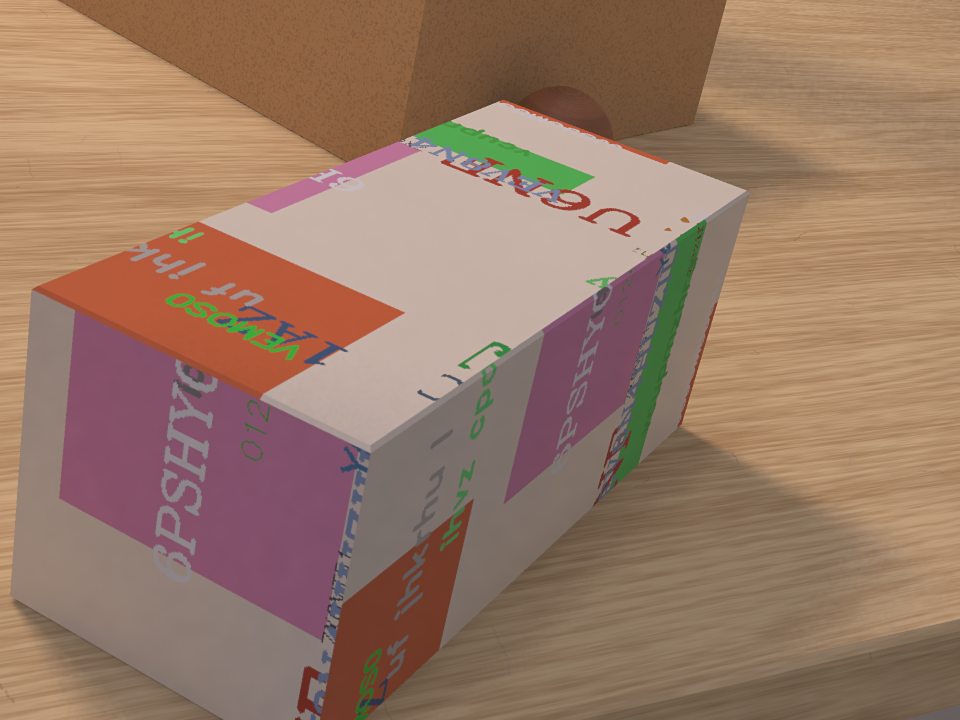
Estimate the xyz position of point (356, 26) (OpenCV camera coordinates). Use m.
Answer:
(-0.042, -0.114, 0.543)

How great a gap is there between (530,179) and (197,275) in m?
0.11

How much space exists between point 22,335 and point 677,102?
1.101ft

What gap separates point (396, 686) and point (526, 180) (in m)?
0.13

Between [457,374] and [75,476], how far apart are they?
0.246 feet

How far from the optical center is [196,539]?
287 millimetres

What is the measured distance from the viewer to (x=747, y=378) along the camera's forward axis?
1.552ft

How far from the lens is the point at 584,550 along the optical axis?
0.38 m

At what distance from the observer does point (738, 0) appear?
2.936ft

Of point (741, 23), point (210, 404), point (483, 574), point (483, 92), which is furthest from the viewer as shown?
point (741, 23)

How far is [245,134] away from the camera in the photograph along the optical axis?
22.34 inches

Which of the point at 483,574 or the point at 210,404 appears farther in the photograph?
the point at 483,574

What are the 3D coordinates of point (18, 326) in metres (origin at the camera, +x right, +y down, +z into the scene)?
(-0.121, -0.009, 0.416)

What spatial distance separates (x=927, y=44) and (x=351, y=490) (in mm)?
711

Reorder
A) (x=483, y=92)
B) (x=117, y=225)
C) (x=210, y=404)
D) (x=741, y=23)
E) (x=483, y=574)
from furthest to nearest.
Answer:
1. (x=741, y=23)
2. (x=483, y=92)
3. (x=117, y=225)
4. (x=483, y=574)
5. (x=210, y=404)

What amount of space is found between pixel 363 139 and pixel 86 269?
0.27 meters

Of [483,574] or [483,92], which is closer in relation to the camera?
[483,574]

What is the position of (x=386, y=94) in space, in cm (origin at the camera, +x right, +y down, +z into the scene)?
(-3.2, -9.1, 54.0)

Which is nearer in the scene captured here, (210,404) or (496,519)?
(210,404)

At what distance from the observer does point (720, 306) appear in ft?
1.69

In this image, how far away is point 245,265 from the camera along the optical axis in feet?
1.02

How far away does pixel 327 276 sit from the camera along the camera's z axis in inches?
12.34

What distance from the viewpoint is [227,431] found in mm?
274
